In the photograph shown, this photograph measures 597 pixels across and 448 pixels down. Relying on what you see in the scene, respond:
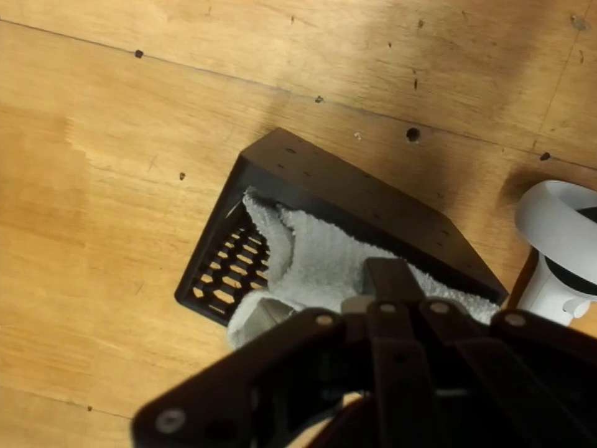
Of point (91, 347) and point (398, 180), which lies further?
point (91, 347)

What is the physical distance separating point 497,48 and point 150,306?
316 mm

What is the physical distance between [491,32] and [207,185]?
0.218 meters

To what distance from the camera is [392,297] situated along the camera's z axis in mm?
136

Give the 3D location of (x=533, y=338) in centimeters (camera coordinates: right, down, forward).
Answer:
(5.8, 2.8, 11.2)

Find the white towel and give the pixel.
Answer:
(322,254)

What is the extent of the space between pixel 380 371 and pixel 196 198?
270 millimetres

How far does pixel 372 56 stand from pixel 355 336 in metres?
0.231

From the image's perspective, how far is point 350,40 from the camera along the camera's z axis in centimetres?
30.0

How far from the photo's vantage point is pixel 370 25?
29.6cm

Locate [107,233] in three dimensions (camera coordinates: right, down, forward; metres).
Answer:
(-0.148, 0.007, 0.357)

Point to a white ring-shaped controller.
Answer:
[558,228]

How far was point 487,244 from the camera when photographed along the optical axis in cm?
33.1

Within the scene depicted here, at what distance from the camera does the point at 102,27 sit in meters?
0.313

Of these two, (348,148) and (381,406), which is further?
(348,148)

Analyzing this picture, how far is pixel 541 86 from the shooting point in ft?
0.974

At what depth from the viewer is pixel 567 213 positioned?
0.820 feet

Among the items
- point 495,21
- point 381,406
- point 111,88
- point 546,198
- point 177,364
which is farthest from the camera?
point 177,364

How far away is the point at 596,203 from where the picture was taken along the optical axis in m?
0.296
